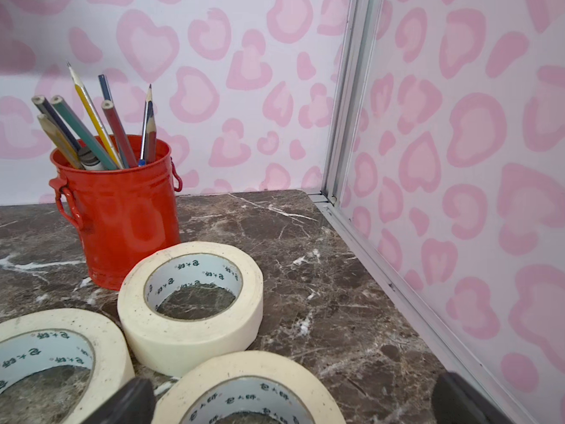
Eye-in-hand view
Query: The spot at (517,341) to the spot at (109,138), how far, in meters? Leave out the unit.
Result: 0.422
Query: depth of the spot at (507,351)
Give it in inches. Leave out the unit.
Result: 11.0
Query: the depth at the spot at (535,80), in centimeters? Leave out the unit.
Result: 25.5
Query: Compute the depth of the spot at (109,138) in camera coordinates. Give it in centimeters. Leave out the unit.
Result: 25.8
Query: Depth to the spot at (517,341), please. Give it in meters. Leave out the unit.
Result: 0.271
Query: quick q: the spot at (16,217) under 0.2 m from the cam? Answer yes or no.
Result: No
